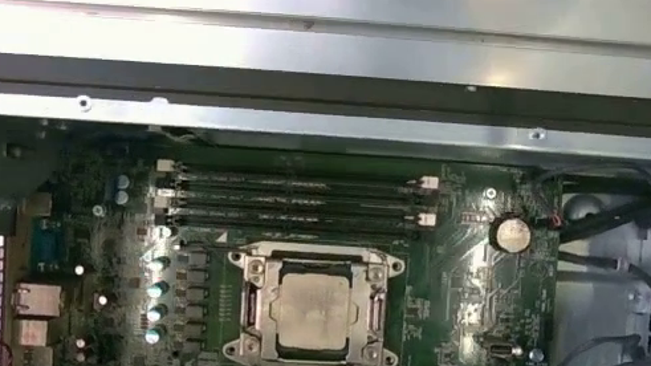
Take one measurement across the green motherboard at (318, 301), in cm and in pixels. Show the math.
Real size ≈ 29.4 cm
Endpoints: (65, 324), (554, 281)
Size in pixels = √((554 - 65)² + (324 - 281)²) = 491 px
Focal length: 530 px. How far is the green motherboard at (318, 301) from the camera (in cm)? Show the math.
Depth = focal length · real size / size in pixels = 530 · 29.4 / 491 = 31.7 cm
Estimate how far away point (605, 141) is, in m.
0.16
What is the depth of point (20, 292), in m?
0.28
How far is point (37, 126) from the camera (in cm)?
24.0
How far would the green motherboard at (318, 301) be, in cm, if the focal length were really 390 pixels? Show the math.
Depth = focal length · real size / size in pixels = 390 · 29.4 / 491 = 23.4 cm
